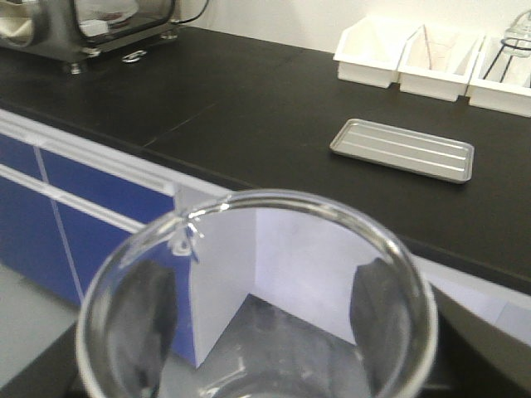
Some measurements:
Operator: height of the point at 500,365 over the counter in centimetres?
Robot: 31.1
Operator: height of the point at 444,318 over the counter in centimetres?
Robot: 30.2
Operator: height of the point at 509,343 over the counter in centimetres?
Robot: 30.7
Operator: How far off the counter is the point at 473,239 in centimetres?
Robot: 0.0
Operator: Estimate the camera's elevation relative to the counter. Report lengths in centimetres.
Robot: 37.7
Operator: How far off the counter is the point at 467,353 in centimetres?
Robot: 30.5
